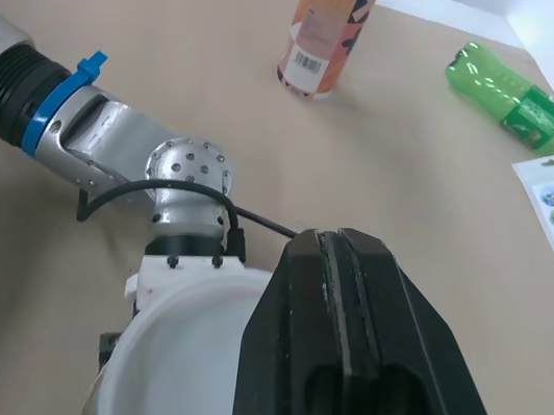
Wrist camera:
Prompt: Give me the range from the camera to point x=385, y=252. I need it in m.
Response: 0.08 m.

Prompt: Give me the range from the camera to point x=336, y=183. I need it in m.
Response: 0.38 m.

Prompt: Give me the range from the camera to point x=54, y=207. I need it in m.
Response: 0.30 m.

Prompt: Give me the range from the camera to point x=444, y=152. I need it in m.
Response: 0.46 m.

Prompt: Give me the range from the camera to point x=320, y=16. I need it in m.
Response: 0.37 m.

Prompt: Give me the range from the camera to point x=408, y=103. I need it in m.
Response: 0.49 m.

